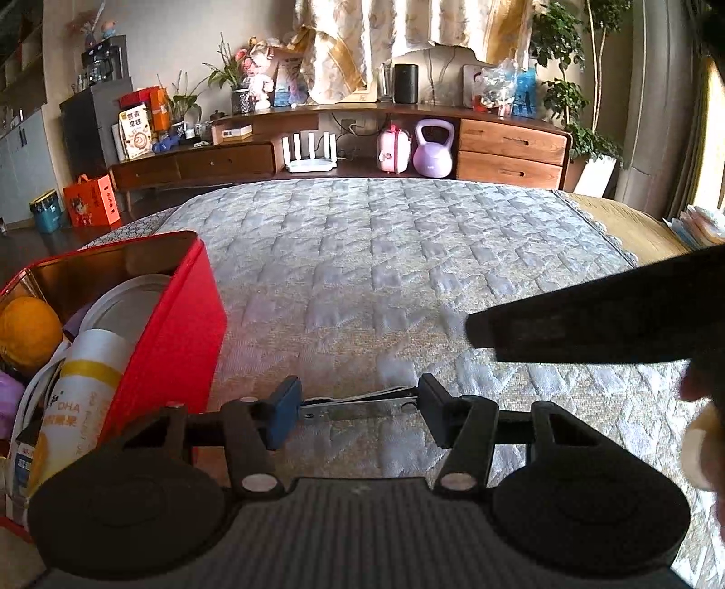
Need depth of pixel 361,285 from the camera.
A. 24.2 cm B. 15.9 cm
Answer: A
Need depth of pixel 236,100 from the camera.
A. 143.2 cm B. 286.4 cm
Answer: A
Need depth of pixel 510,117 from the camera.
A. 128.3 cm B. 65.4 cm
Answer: A
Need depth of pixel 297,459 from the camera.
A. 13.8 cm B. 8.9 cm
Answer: A
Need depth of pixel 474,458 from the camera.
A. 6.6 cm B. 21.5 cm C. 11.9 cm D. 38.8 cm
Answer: A
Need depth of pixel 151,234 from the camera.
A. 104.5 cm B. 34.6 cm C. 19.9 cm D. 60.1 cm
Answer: B
